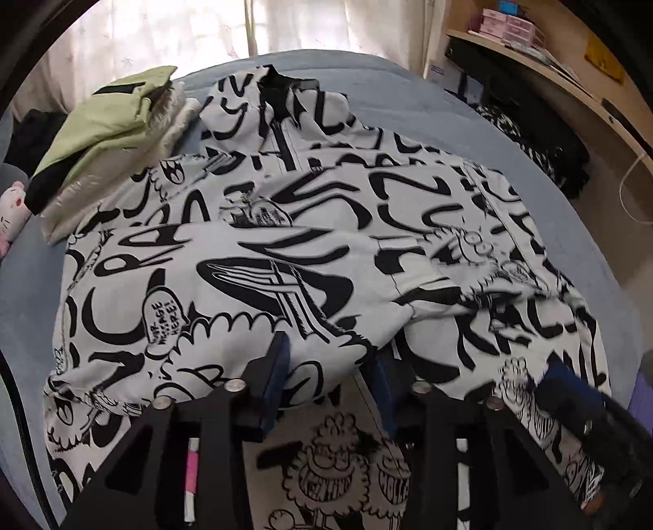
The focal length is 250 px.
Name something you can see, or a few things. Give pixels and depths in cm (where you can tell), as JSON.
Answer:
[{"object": "blue bed", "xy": [449, 94], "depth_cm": 53.4}, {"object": "curtain", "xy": [163, 32]}]

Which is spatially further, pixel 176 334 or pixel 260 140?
pixel 260 140

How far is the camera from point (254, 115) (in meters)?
0.298

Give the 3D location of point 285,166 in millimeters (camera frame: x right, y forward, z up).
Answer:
(-52, 297, 143)

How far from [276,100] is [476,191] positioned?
0.327 meters

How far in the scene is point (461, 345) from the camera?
18.8cm

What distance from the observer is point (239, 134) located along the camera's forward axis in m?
0.292

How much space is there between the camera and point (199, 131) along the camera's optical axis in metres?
0.359

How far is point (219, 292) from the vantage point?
0.126m

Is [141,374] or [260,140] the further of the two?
[260,140]

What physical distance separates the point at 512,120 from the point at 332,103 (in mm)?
802

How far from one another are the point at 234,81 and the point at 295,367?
490mm

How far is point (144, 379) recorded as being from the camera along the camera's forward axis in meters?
0.099

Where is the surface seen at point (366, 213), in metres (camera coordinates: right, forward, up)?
(0.042, 0.250, 0.066)

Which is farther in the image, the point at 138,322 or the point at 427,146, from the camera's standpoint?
the point at 427,146

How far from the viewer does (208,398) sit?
0.069 meters

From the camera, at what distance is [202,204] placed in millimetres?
255

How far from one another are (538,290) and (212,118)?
0.470 meters
